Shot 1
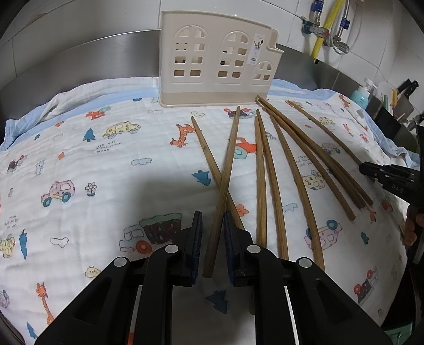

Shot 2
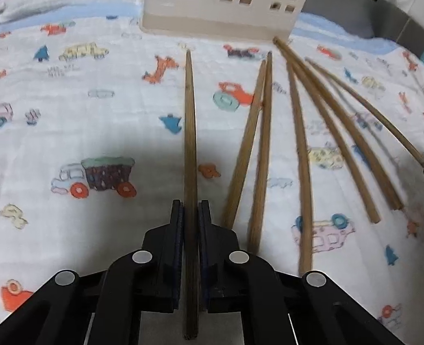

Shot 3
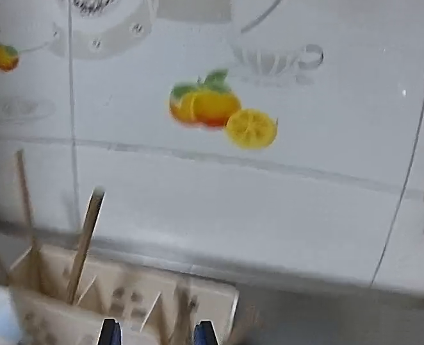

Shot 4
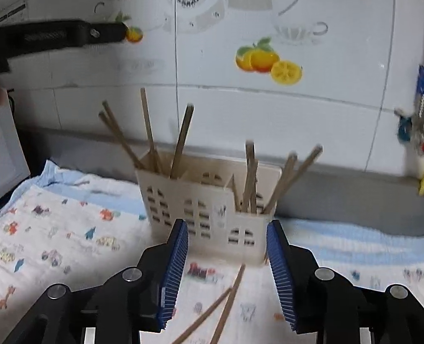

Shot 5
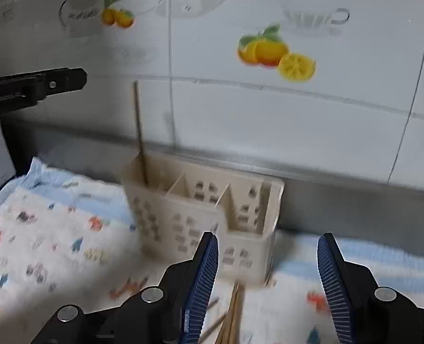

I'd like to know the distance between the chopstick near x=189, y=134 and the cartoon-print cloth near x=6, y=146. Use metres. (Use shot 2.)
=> 0.137 metres.
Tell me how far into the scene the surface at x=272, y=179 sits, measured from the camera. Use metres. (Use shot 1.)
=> 0.162 metres.
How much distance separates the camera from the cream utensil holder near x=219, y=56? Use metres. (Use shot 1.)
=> 0.187 metres.
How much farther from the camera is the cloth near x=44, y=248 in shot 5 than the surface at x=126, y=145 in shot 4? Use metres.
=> 0.106 metres.
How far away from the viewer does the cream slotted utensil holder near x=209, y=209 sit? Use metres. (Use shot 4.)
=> 0.323 metres.
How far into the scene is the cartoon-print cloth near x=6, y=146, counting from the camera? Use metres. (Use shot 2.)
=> 0.132 metres.
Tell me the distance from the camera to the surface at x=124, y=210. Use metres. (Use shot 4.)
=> 0.477 metres.
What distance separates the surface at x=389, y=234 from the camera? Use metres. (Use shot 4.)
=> 0.395 metres.
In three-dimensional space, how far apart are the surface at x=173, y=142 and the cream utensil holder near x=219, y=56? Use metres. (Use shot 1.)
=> 0.133 metres.
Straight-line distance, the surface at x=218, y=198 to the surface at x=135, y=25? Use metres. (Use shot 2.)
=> 0.220 metres.
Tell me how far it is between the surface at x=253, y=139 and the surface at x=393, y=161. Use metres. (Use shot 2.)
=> 0.173 metres.
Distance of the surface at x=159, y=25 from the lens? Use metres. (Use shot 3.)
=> 0.333 metres.
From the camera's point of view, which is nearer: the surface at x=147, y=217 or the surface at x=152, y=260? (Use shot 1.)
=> The surface at x=152, y=260.
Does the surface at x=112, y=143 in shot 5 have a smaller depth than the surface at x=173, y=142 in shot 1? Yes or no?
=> No.
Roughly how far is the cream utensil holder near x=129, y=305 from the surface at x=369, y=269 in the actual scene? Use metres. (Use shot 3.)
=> 0.250 metres.
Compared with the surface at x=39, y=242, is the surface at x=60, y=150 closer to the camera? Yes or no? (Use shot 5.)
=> No.
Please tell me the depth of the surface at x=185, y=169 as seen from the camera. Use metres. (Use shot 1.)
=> 0.159 metres.
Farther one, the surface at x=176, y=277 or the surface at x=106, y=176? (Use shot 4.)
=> The surface at x=106, y=176.
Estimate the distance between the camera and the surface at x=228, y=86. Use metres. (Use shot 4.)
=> 0.385 metres.
